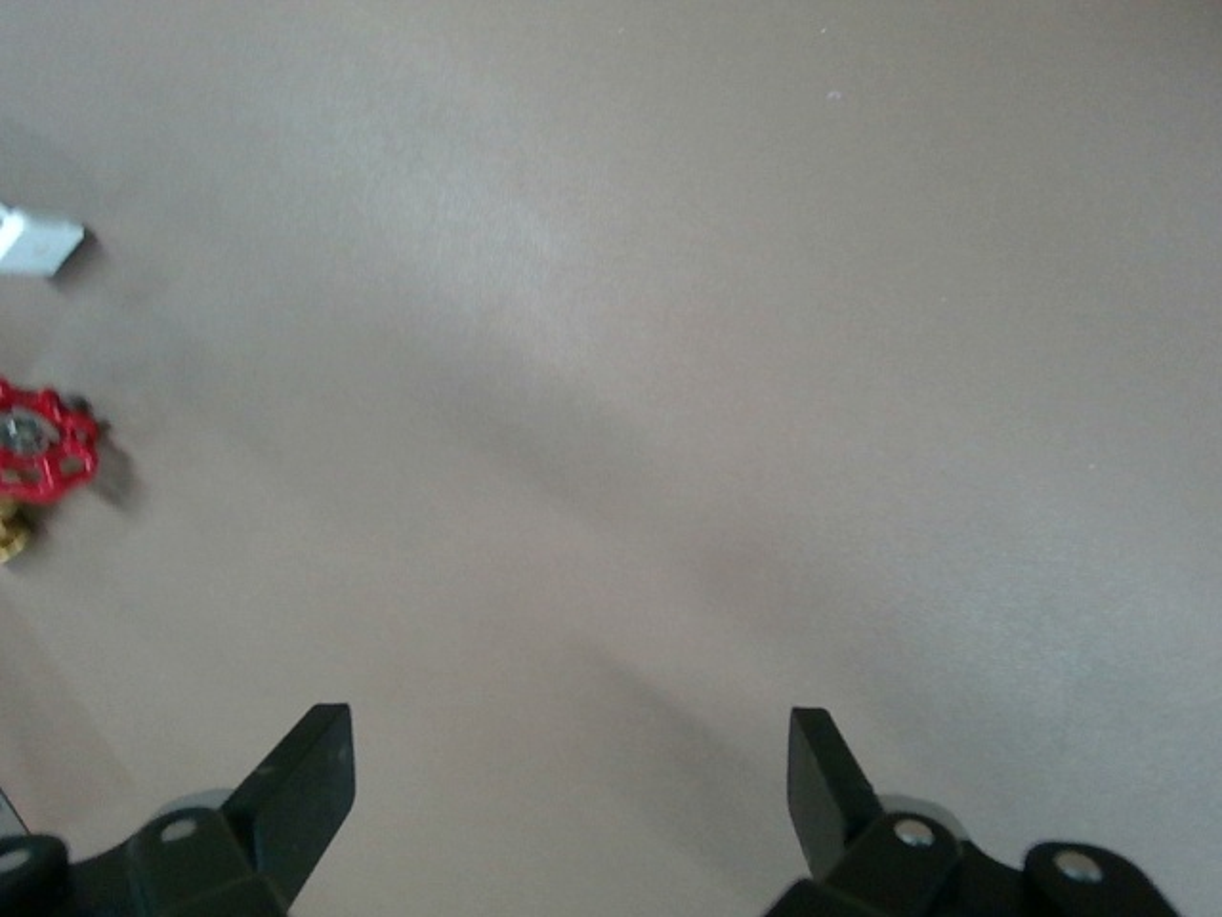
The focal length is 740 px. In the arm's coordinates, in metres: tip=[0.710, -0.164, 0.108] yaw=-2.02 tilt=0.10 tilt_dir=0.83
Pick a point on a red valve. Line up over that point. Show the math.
Red valve: at (48, 438)
Where the gripper would land: (617, 615)
Gap right in the image ~ -0.207 m
Gap up in the image ~ 0.069 m
Image right, in the arm's axes = (cos(yaw), sin(yaw)) = (cos(-2.02), sin(-2.02)) = (-0.434, -0.901)
Image up, in the arm's axes = (-sin(yaw), cos(yaw)) = (0.901, -0.434)
Move = gap right * image right + gap up * image up = -0.207 * (-0.434, -0.901) + 0.069 * (0.901, -0.434) = (0.152, 0.157) m
Target = tip + move = (0.710, -0.164) + (0.152, 0.157) = (0.862, -0.007) m
Length of the move = sqrt(0.152**2 + 0.157**2) = 0.219 m
Lined up before moving (within 0.02 m)? 0.219 >= 0.02, so no
